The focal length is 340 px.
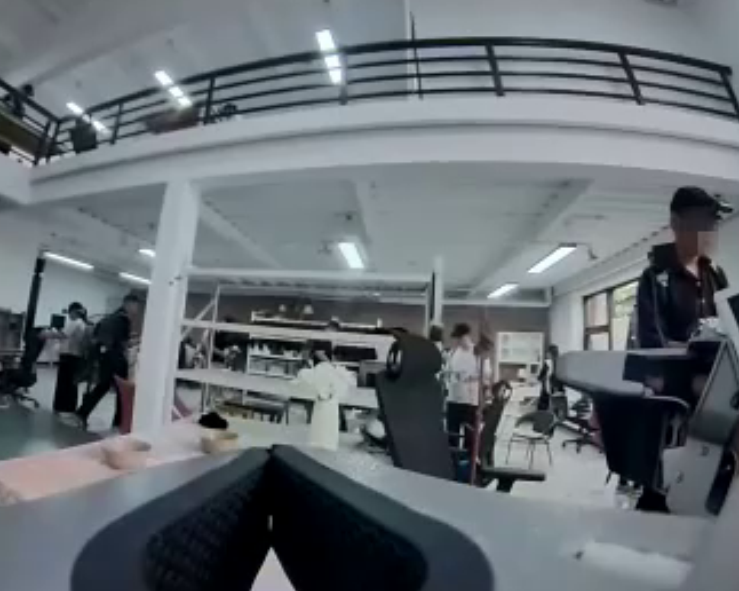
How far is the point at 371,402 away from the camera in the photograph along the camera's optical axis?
238.5cm

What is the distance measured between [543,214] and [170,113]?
4.143m

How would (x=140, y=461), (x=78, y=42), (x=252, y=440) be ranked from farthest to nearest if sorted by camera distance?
(x=78, y=42)
(x=252, y=440)
(x=140, y=461)

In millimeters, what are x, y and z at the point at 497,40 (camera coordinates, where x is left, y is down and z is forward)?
(-1264, -2204, 2687)

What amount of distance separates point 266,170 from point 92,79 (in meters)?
6.700

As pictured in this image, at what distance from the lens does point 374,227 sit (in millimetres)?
3973

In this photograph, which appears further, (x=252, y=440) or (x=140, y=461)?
(x=252, y=440)

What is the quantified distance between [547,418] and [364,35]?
21.037 ft

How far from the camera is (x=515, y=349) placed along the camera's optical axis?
582.9 centimetres

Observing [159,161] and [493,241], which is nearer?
[159,161]

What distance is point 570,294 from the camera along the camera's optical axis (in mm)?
5719

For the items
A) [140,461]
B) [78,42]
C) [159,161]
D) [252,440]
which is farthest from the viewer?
[78,42]

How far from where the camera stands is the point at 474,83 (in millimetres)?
2711

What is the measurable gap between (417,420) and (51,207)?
4688 mm

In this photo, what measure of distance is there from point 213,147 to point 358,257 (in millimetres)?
2373

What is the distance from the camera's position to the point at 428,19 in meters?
3.052

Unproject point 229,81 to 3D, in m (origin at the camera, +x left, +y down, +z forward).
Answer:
(1.384, -2.315, 3.075)

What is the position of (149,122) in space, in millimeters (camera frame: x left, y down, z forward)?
(2358, -1960, 3030)

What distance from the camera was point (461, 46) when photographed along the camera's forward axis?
2758 millimetres

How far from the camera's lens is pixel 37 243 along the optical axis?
386.2 centimetres

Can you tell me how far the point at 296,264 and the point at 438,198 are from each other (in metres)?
3.430

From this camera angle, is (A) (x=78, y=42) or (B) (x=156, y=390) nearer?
(B) (x=156, y=390)

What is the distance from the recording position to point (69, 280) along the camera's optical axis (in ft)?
16.474
